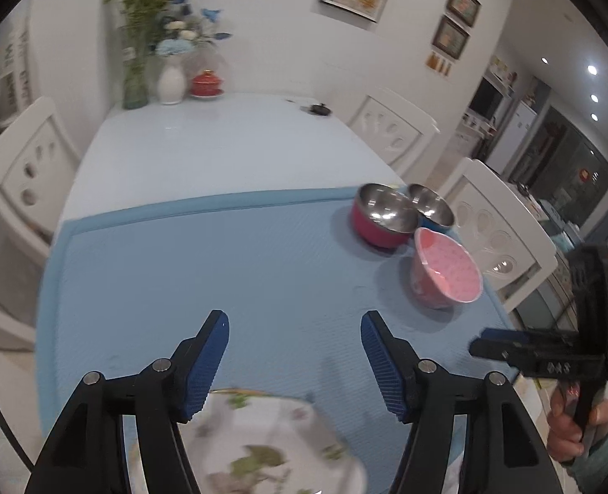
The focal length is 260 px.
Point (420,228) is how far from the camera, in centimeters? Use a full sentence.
The camera sees point (420,228) at a depth of 35.6 cm.
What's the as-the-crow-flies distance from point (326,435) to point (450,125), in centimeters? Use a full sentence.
distance from point (326,435) to point (450,125) is roughly 175.2 cm
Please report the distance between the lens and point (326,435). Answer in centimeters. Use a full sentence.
Relative to the camera, point (326,435) sits at a depth of 17.6 cm.
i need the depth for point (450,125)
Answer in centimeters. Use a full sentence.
Looking through the camera, point (450,125) is about 131.6 cm away.
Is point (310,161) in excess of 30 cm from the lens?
yes
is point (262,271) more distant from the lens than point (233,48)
no
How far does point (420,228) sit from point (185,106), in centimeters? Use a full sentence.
Point (185,106) and point (420,228) are 71.2 cm apart.
